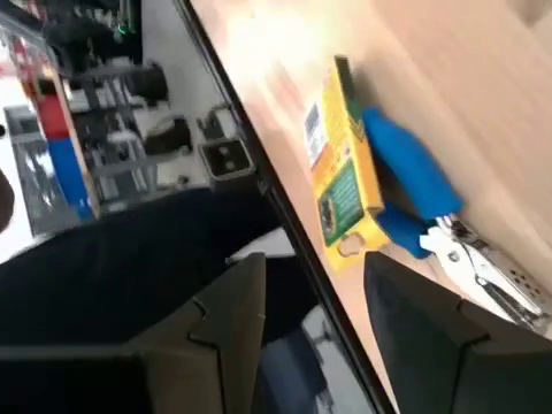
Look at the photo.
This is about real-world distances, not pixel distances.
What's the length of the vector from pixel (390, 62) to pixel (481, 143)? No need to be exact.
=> About 3 in apart.
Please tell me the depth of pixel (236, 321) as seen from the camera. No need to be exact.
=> I'd estimate 3 in.
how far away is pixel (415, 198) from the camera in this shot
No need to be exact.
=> 7 in from the camera.
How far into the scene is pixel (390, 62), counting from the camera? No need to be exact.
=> Maybe 8 in.
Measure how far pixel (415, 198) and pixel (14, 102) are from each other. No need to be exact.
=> About 158 in, straight-line.
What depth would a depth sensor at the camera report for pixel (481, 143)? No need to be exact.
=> Estimated at 6 in.
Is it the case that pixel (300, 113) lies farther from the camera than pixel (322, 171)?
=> yes
